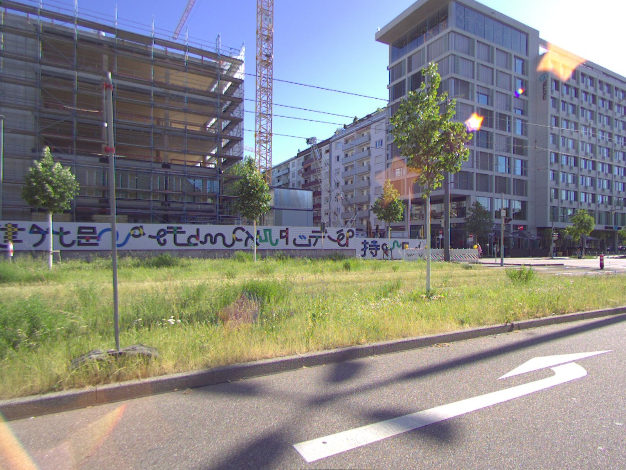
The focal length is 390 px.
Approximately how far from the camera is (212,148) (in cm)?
4155

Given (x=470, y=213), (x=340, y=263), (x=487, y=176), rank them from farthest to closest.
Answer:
(x=487, y=176) → (x=470, y=213) → (x=340, y=263)

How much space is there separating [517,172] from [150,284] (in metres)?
60.8

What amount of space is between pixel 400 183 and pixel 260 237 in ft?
110

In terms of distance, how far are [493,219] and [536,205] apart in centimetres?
1000

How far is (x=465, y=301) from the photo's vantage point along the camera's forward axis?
7.31 metres

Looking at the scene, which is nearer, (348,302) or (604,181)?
(348,302)

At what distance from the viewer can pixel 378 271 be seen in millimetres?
16617

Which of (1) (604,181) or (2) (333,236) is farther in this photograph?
(1) (604,181)

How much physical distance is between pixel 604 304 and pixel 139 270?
52.3 ft

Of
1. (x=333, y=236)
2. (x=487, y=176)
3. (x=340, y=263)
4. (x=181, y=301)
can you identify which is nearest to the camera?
(x=181, y=301)

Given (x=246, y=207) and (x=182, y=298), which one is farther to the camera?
(x=246, y=207)

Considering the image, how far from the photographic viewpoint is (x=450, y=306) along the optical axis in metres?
7.01

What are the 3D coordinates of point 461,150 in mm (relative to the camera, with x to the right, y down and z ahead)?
(3498, -1913, 8848)

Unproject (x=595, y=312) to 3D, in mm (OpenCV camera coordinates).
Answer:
(5626, 1485, 7332)

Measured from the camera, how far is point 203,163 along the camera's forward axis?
50.0m

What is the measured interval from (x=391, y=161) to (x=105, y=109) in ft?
204

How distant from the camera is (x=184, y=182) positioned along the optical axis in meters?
39.3

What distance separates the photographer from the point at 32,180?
1789 cm

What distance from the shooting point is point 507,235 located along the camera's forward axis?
190 ft

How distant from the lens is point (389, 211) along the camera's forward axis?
27.5 metres

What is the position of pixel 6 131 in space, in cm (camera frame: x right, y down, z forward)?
(-2604, -849, 3466)

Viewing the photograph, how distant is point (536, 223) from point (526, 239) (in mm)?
2864
